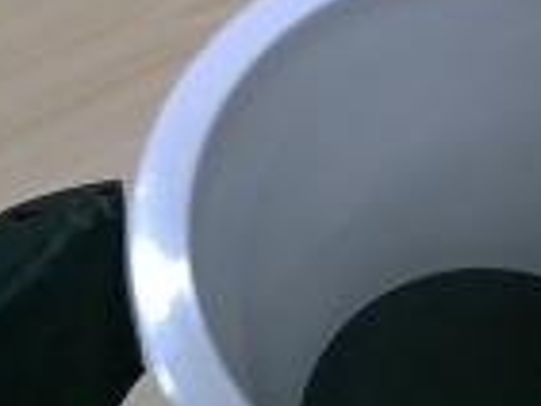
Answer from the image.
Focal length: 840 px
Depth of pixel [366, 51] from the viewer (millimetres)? 104 mm.
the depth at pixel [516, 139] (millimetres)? Close to 125 mm.
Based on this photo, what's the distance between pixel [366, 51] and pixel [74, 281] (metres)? Close to 0.044 m.
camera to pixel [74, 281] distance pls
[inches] Its depth is about 3.4 in.
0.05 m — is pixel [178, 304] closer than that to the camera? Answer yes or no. no
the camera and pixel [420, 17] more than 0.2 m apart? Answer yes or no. no
